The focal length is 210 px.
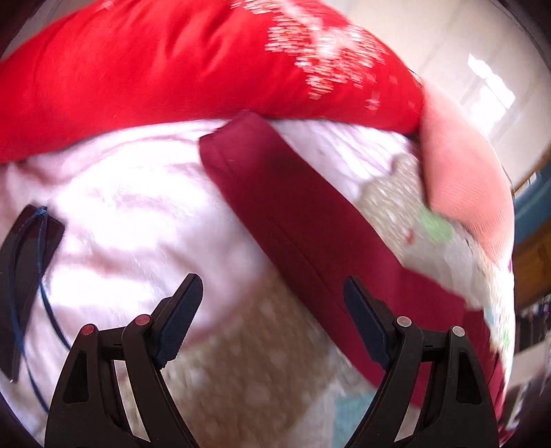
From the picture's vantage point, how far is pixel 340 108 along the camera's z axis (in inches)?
11.21

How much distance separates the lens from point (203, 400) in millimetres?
84

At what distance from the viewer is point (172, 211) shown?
15.0 centimetres

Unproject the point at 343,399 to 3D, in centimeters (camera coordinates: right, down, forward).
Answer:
(4.9, 11.9, 10.4)

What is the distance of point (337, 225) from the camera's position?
17.2 cm

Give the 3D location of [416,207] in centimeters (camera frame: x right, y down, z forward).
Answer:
(21.2, -2.6, 25.9)

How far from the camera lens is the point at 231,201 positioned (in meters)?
0.17

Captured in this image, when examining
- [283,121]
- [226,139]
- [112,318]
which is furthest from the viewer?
[283,121]

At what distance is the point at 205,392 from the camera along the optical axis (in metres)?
0.09

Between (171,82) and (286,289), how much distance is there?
21.7cm

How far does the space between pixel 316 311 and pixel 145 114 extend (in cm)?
24.8

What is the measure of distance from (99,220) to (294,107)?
0.861 feet

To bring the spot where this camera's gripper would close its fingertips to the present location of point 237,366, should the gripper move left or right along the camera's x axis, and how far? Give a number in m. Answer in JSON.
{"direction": "left", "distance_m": 0.020}

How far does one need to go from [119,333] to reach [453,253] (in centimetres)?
38.6

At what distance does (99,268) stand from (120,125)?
0.16 m

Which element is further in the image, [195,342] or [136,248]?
[136,248]

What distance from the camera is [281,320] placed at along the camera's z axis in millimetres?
127

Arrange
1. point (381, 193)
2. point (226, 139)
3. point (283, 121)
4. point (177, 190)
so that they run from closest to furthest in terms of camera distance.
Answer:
point (177, 190) → point (226, 139) → point (381, 193) → point (283, 121)

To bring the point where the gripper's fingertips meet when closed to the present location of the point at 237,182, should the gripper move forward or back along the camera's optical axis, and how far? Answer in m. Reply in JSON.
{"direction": "forward", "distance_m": 0.047}

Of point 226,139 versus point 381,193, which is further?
point 381,193

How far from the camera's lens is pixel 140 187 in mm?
154

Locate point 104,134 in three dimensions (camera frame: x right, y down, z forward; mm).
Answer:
(-197, -107, 171)

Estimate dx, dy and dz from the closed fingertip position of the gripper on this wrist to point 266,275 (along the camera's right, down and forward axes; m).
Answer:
(-0.004, -0.001, 0.012)

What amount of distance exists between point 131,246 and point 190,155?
0.11 meters

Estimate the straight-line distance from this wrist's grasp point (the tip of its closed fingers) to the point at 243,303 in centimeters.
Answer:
2.4

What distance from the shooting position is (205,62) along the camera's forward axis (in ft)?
0.52

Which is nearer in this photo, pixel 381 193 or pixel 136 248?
pixel 136 248
